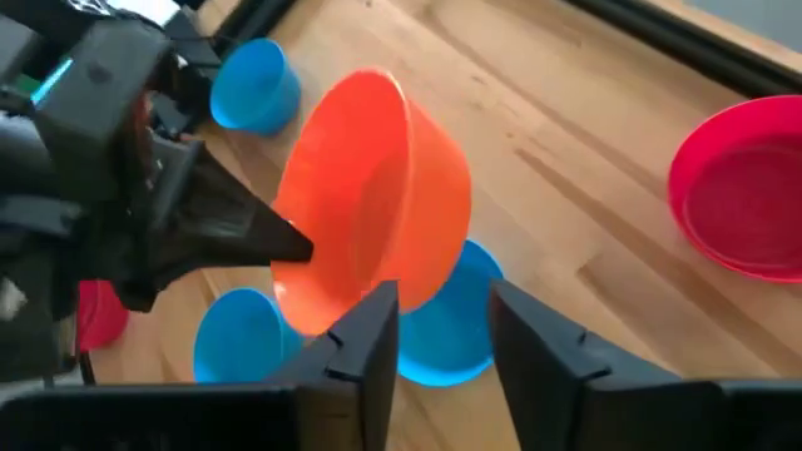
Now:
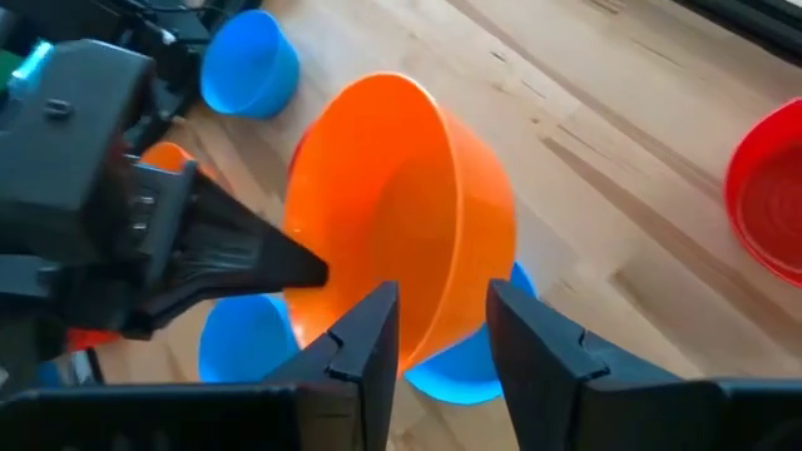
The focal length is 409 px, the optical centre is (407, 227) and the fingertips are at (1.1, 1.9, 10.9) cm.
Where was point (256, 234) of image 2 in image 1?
[248, 208]
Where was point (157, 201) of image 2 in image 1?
[165, 167]
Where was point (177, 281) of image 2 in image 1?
[177, 238]
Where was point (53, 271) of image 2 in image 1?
[74, 219]
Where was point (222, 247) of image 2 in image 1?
[218, 216]
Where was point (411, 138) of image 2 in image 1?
[393, 133]
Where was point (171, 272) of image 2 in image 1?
[172, 229]
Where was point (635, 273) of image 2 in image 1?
[598, 267]
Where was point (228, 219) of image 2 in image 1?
[225, 192]
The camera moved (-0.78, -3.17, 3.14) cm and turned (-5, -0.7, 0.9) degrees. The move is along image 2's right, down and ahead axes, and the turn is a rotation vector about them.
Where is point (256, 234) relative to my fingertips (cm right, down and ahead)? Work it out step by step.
Match in image 1: (248, 208)
Lens distortion: small
Corrected for the turn = (248, 208) rotated by (5, 0.7, -0.9) degrees = (252, 175)
Shift in y = 175 - 234 = -59 px
Pixels from centre = 175 - 227 = -52 px
Depth = (focal length · move down - pixels from centre · move ahead) / shift = (409 · (-3.17) - (-52) · 3.14) / (-59) = (-1296.53 - (-163.28)) / (-59) = -1133.25 / (-59) = 19.2 cm
Right of the camera = (x - centre x) · depth / focal length = (256 - 407) · 19.2 / 409 = -7.1 cm
Down from the camera = (y - centre y) · depth / focal length = (234 - 227) · 19.2 / 409 = 0.3 cm
From the fingertips = (right, down, depth) - fingertips = (-7.1, 0.3, 19.2) - (1.1, 1.9, 10.9) = (-8.2, -1.6, 8.3) cm
If I closed now, would that point be between the fingertips? no
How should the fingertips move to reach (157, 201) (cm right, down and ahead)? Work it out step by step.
Match in image 1: (165, 167)
Lens distortion: small
Corrected for the turn = (165, 167) rotated by (5, 0.7, -0.9) degrees = (167, 134)
Shift in y = 134 - 201 = -67 px
Pixels from centre = 134 - 227 = -93 px
Depth = (focal length · move down - pixels from centre · move ahead) / shift = (409 · (-3.17) - (-93) · 3.14) / (-67) = (-1296.53 - (-292.02)) / (-67) = -1004.51 / (-67) = 15.0 cm
Right of the camera ≈ -9.3 cm
Down from the camera ≈ -1.0 cm
From the fingertips = (right, down, depth) - fingertips = (-9.3, -1.0, 15.0) - (1.1, 1.9, 10.9) = (-10.4, -2.9, 4.1) cm
If I closed now, would that point be between the fingertips? no
